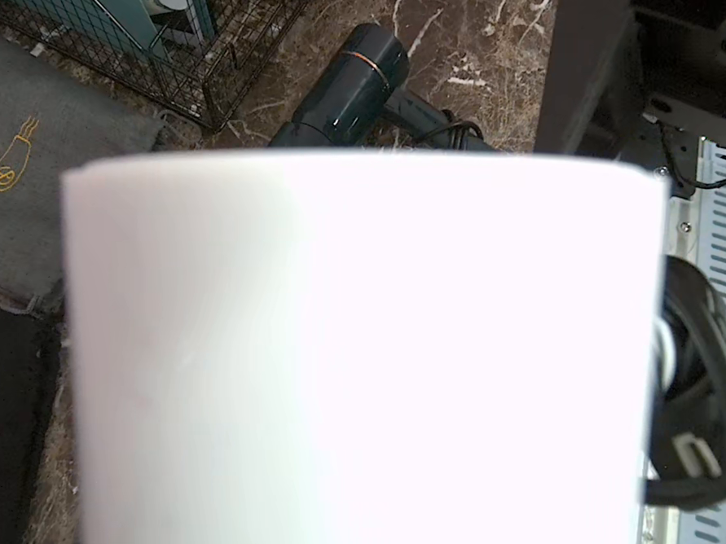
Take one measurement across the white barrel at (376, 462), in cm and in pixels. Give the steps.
Actual span ~ 7.1 cm
Endpoints: (77, 462), (644, 462)
Apparent span = 644 - 77 = 567 px
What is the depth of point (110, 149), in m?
0.50
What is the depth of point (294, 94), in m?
0.55
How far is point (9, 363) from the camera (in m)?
0.44
